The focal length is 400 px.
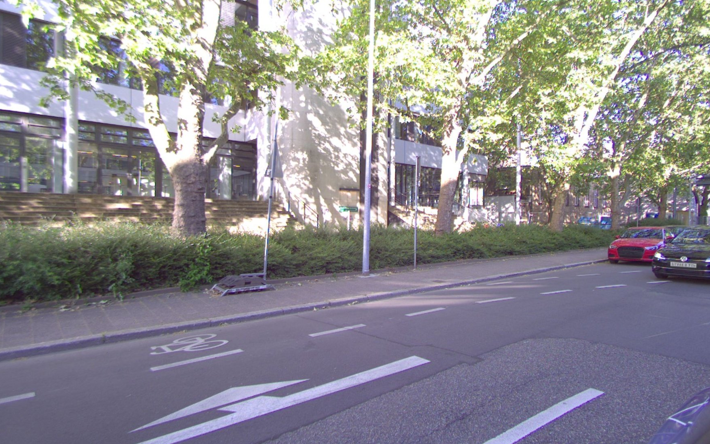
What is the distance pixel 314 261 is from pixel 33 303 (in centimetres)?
537

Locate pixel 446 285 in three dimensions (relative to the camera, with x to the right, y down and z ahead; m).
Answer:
(2.21, 1.47, 9.76)

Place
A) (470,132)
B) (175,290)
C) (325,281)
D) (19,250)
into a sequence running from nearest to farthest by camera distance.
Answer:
(19,250) < (175,290) < (325,281) < (470,132)

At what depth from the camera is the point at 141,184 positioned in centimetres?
2214

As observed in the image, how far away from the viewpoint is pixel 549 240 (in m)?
18.1

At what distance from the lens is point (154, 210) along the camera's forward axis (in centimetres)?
1464

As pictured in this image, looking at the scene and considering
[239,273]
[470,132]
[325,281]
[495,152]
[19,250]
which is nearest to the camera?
[19,250]

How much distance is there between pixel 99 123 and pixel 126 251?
13.9 m

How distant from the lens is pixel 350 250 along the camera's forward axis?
10.9 m

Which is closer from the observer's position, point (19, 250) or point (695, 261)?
point (19, 250)

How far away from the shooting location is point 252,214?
1671 cm

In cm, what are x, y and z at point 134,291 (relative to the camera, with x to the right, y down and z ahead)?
(-397, 120, 731)

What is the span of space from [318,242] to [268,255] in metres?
2.07

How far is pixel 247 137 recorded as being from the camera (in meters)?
21.8

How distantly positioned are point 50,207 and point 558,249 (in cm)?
1954

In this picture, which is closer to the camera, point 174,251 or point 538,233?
point 174,251

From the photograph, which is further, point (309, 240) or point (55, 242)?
point (309, 240)

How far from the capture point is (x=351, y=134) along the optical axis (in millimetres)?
20704

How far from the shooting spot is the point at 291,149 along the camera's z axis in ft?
62.5

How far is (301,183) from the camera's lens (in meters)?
19.1

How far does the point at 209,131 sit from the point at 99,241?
1461cm

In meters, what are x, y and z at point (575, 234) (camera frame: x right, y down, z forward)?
(10.52, 0.57, 19.19)

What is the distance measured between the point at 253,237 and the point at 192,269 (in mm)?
2287
